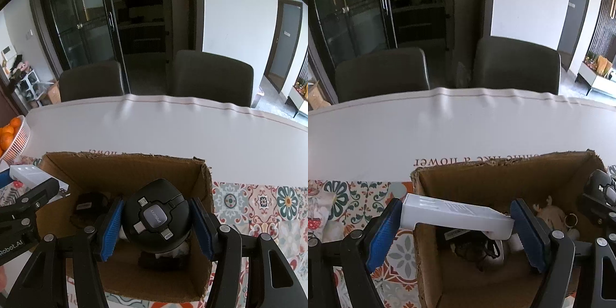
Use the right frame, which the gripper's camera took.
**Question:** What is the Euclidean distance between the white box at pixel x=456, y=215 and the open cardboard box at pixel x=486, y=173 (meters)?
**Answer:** 0.080 meters

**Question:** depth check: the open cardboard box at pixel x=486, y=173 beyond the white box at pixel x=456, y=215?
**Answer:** yes

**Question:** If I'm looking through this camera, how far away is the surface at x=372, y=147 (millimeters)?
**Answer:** 357 millimeters

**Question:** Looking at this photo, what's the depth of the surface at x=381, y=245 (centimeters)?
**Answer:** 7.3 centimeters

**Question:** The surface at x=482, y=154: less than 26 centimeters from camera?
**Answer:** no

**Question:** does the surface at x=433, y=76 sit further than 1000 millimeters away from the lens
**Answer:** yes

